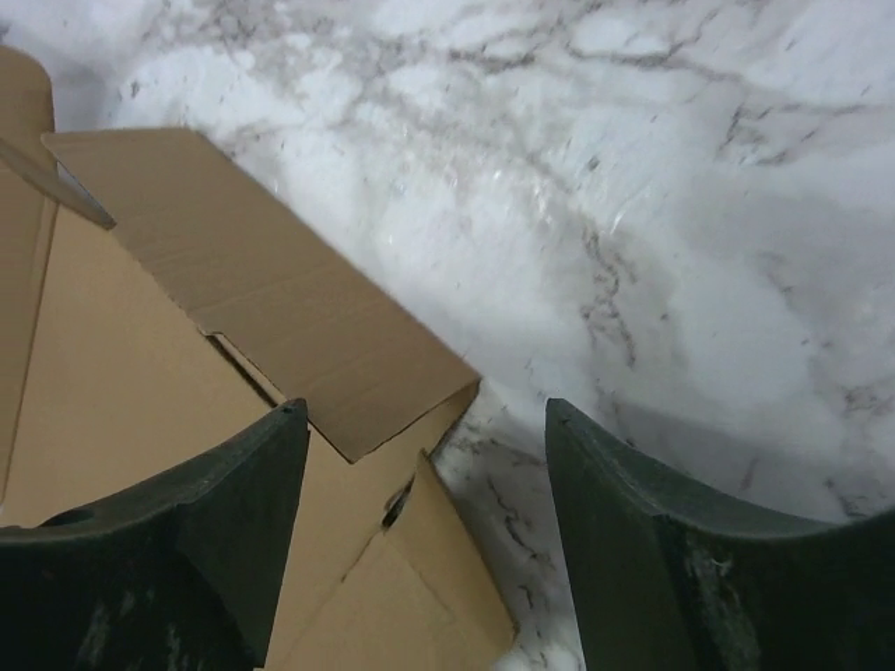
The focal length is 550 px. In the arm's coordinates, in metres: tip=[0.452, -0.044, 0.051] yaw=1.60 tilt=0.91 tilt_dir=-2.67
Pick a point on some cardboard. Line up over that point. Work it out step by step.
Cardboard: at (200, 313)
Going straight down, the gripper lands at: (491, 389)
Error right in the picture ~ -0.070 m
Error up in the picture ~ 0.027 m
Picture right, in the arm's axes = (cos(yaw), sin(yaw)) = (cos(1.60), sin(1.60)) = (-0.029, 1.000)
Picture up, in the arm's axes = (-sin(yaw), cos(yaw)) = (-1.000, -0.029)
Move = error right * picture right + error up * picture up = -0.070 * (-0.029, 1.000) + 0.027 * (-1.000, -0.029) = (-0.025, -0.071) m
Target = tip + move = (0.452, -0.044) + (-0.025, -0.071) = (0.427, -0.115) m
Distance to move = sqrt((-0.025)**2 + (-0.071)**2) = 0.075 m
Lined up before moving (within 0.02 m)? 0.075 >= 0.02, so no
